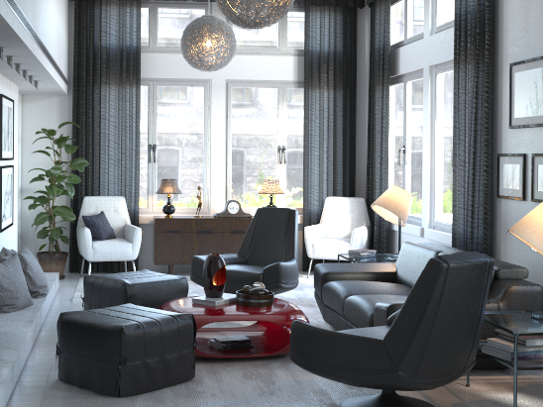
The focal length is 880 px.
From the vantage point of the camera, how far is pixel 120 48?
916 cm

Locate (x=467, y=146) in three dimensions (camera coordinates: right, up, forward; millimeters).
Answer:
(1533, 454, 6971)

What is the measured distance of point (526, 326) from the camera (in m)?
4.51

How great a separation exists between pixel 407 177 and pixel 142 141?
2.84m

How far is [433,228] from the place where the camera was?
26.5ft

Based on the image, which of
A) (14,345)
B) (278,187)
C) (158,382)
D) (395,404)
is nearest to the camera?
(395,404)

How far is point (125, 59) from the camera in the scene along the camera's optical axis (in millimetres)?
9161

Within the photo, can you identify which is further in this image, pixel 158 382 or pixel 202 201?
pixel 202 201

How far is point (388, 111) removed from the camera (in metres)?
8.91

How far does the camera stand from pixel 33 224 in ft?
28.1

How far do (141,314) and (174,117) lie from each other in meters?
4.87

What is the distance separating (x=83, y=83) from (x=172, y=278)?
352cm

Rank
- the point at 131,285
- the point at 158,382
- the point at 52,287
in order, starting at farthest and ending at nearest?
the point at 52,287, the point at 131,285, the point at 158,382

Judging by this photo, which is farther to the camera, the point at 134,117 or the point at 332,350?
the point at 134,117

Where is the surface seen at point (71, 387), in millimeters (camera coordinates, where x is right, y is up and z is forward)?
(-1068, -985, 4694)

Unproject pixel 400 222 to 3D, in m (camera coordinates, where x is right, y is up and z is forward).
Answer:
(1.06, -0.15, 7.29)

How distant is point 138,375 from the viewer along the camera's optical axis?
15.0ft

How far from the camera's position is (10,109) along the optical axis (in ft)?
23.9

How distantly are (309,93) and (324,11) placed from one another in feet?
2.98

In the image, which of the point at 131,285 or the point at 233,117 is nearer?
the point at 131,285

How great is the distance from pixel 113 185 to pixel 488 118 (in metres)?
4.21

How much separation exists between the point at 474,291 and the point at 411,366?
1.44 ft

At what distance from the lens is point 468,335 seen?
411cm
